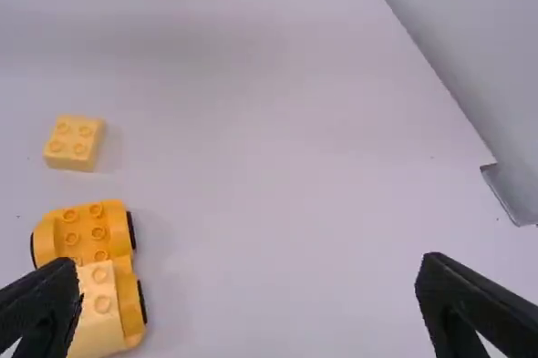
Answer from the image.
**How far do the fingertips need to slide left or right to match up with the paler block at (96,314) in cm? Format: JSON Count left as positive.**
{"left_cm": 8.3}

